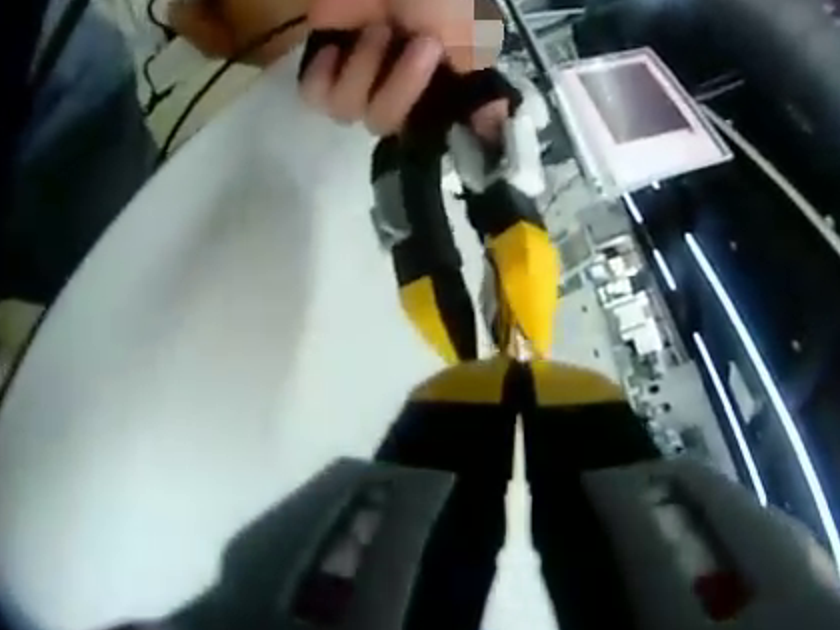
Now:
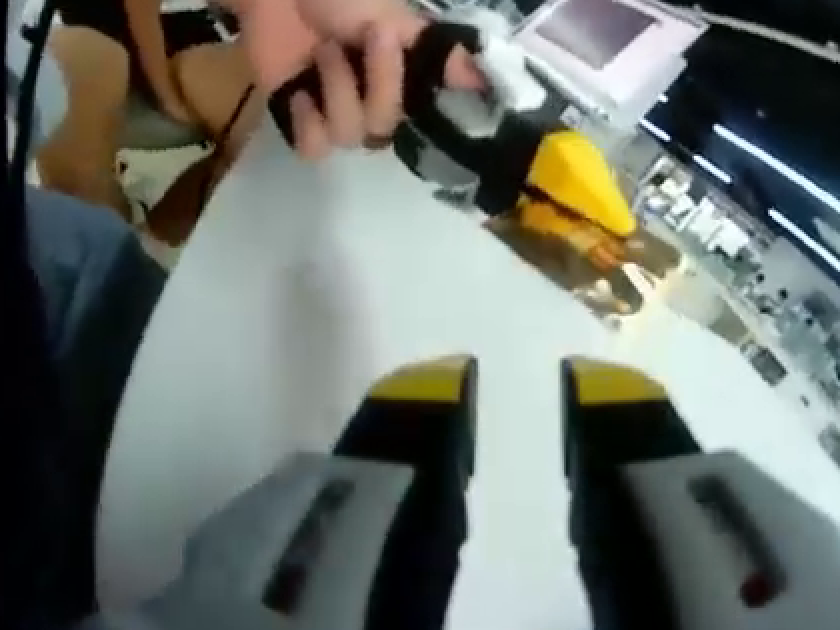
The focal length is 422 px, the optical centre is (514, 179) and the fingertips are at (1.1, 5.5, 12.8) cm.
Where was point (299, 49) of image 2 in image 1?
[359, 11]
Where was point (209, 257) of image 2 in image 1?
[193, 162]
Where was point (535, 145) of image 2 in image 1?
[507, 223]
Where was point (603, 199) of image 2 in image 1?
[537, 308]
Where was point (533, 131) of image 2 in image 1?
[513, 211]
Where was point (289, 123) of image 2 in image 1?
[308, 62]
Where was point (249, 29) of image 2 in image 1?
out of view
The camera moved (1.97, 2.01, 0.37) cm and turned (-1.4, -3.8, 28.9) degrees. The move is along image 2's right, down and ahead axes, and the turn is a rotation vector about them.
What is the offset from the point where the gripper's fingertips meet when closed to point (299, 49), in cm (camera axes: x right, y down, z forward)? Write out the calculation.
Match in image 1: (359, 11)
Lens distortion: too large to triangulate
Estimated depth ≈ 19.5 cm
Right of the camera ≈ -11.4 cm
Down from the camera ≈ -6.9 cm
Offset = (right, down, depth) - fingertips = (-11.4, -6.9, 19.5) - (1.1, 5.5, 12.8) = (-12.5, -12.4, 6.7) cm
Is that point where the fingertips would close? no
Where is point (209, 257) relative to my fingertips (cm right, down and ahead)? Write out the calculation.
Match in image 1: (193, 162)
Lens distortion: too large to triangulate
Estimated depth ≈ 14.7 cm
Right of the camera ≈ -13.4 cm
Down from the camera ≈ 3.4 cm
Offset = (right, down, depth) - fingertips = (-13.4, 3.4, 14.7) - (1.1, 5.5, 12.8) = (-14.5, -2.1, 1.9) cm
Is that point where the fingertips would close? no
